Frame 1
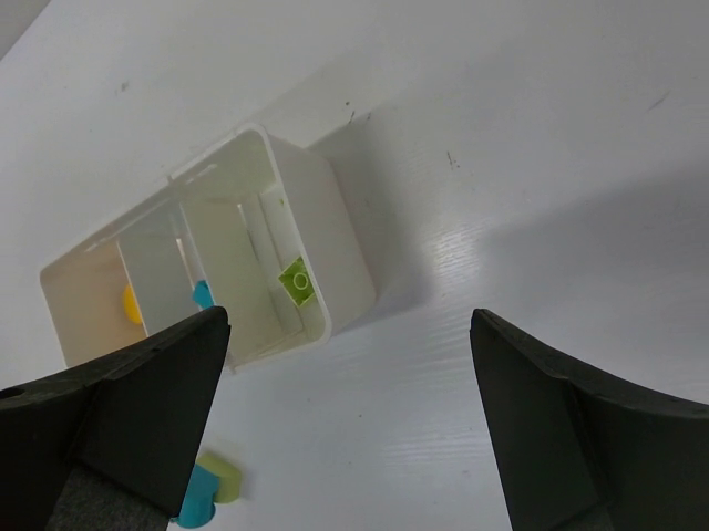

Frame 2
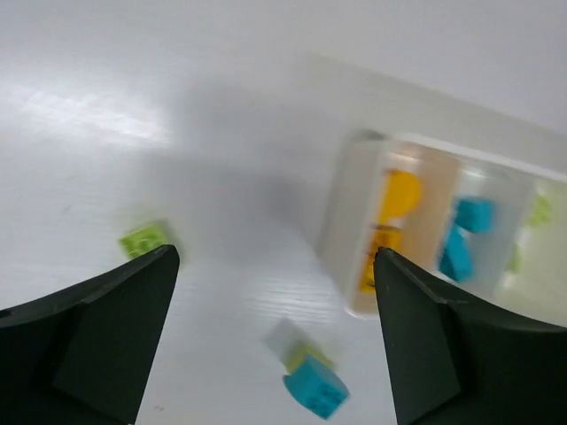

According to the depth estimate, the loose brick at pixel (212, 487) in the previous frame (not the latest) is 40.2 cm from the camera.
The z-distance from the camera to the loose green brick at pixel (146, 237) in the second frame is 27.8 cm.
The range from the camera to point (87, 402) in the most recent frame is 8.2 cm.
